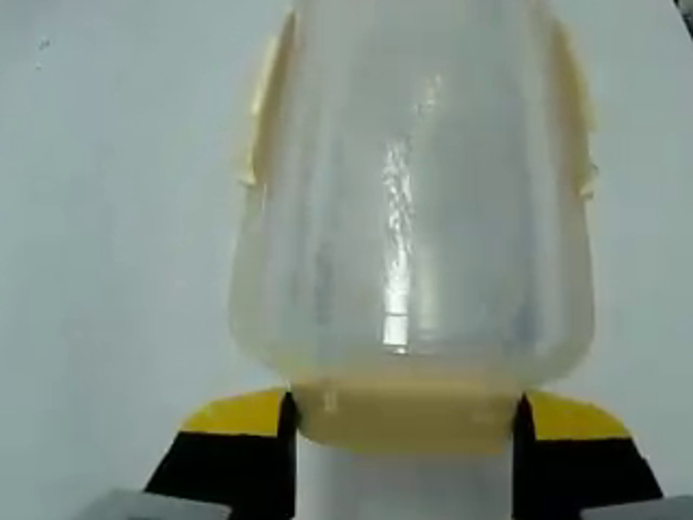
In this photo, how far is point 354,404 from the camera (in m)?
0.12

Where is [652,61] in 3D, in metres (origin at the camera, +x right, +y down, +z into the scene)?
(0.217, -0.135, 0.249)

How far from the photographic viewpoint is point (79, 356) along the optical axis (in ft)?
0.84

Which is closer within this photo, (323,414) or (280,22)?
(323,414)

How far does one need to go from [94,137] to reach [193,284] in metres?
0.16

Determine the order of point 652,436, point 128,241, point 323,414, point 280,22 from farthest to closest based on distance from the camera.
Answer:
point 280,22
point 128,241
point 652,436
point 323,414

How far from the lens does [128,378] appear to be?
0.25 m

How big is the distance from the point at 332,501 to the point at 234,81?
0.887 feet

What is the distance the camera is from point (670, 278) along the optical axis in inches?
8.21

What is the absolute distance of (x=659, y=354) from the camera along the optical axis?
7.83 inches

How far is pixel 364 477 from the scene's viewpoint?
8.28 inches

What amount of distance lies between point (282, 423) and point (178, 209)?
20.6 cm

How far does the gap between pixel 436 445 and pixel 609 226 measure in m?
0.17

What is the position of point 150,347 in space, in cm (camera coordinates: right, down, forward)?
(-11.6, 5.5, 25.1)

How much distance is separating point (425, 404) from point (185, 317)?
17.7 cm

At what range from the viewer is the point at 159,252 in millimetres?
268

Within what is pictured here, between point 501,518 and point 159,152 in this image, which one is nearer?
point 501,518

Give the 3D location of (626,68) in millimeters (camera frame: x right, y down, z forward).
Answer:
(192, -127, 251)

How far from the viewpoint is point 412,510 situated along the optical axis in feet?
0.66

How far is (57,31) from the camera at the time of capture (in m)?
0.38

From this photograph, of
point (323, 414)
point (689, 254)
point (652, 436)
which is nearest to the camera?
point (323, 414)

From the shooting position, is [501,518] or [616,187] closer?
[501,518]

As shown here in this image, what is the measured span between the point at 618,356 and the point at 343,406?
16.3 centimetres
